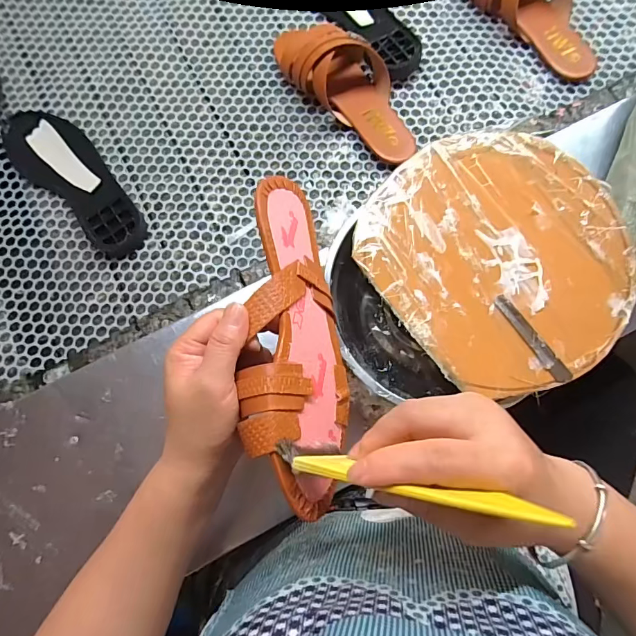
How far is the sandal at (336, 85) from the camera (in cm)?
49.7
